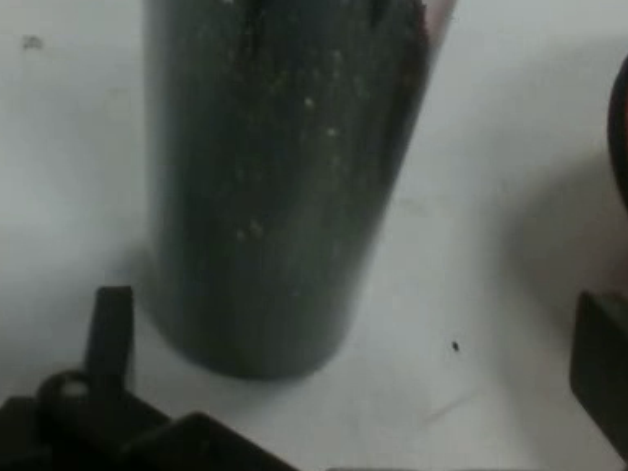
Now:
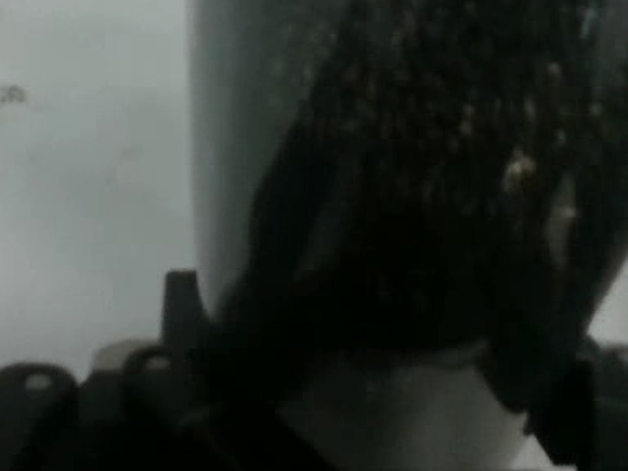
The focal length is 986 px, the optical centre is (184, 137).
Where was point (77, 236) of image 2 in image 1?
[75, 149]
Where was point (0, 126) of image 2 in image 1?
[22, 66]
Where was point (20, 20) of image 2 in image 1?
out of view
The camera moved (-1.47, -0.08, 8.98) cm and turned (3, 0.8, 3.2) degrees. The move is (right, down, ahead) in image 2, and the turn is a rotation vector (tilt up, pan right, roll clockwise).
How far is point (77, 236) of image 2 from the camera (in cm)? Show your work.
Match in image 1: (75, 149)
Lens distortion: small
Corrected for the turn = (75, 149) rotated by (-3, -0.8, -3.2) degrees = (63, 207)
Shift in y = 207 - 236 = -29 px
Pixels from centre = 207 - 137 = 70 px
Depth = (focal length * move down - pixels from centre * move ahead) / shift = (986 * (-0.08) - 70 * 8.98) / (-29) = (-78.88 - 628.6) / (-29) = -707.48 / (-29) = 24.4 cm
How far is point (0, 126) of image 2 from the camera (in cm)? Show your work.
Match in image 1: (22, 66)
Lens distortion: small
Corrected for the turn = (22, 66) rotated by (-3, -0.8, -3.2) degrees = (6, 127)
Shift in x = 6 - 0 = 6 px, too small to triangulate
Estimated depth: about 26.6 cm
